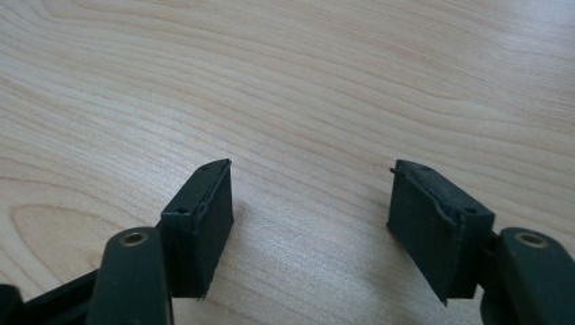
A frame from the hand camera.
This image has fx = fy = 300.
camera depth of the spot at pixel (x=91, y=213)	0.109 meters
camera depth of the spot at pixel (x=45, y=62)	0.148 meters
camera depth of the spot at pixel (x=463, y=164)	0.118 meters
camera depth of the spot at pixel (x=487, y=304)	0.063 meters
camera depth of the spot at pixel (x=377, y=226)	0.106 meters
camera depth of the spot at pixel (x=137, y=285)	0.051 meters
